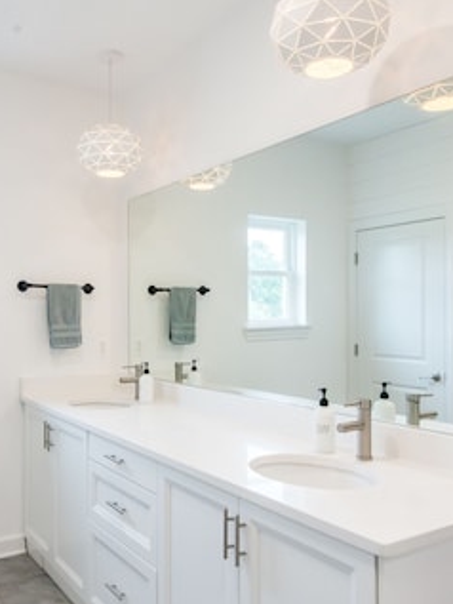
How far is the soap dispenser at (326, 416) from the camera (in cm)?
194.7
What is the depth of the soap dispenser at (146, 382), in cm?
313.9
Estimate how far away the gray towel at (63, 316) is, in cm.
325.2
